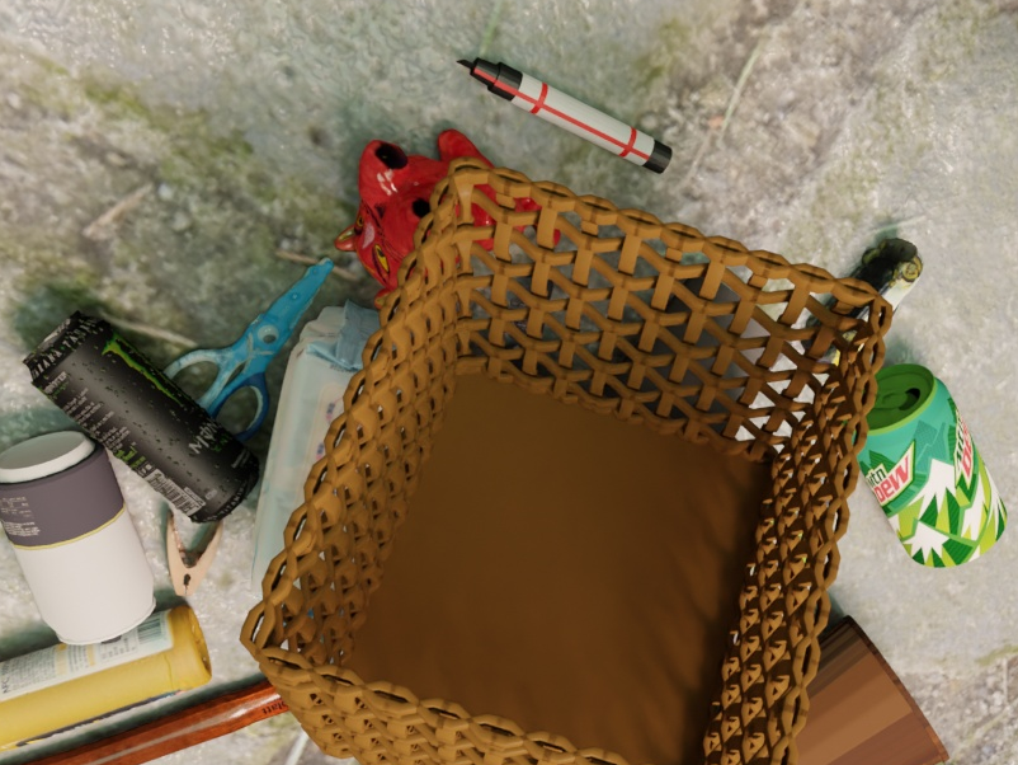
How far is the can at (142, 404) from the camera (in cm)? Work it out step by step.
Edges: (48, 335), (238, 505)
Actual size across the line of sight ≈ 14.7 cm
Size in pixels = √((238 - 48)² + (505 - 335)²) = 255 px
Focal length ≈ 1160 px
Depth = focal length × actual size / size in pixels = 1160 × 14.7 / 255 = 66.9 cm
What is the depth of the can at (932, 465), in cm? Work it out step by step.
Edges: (881, 369), (972, 560)
Actual size across the line of sight ≈ 15.8 cm
Size in pixels = √((972 - 881)² + (560 - 369)²) = 212 px
Depth = focal length × actual size / size in pixels = 1160 × 15.8 / 212 = 86.5 cm
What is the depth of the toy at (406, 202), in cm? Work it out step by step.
Edges: (458, 131), (359, 260)
Actual size across the line of sight ≈ 9.9 cm
Size in pixels = √((458 - 359)² + (260 - 131)²) = 163 px
Depth = focal length × actual size / size in pixels = 1160 × 9.9 / 163 = 70.5 cm
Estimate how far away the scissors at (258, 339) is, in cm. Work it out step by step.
Edges: (166, 375), (332, 261)
Actual size across the line of sight ≈ 12.2 cm
Size in pixels = √((332 - 166)² + (375 - 261)²) = 201 px
Depth = focal length × actual size / size in pixels = 1160 × 12.2 / 201 = 70.4 cm
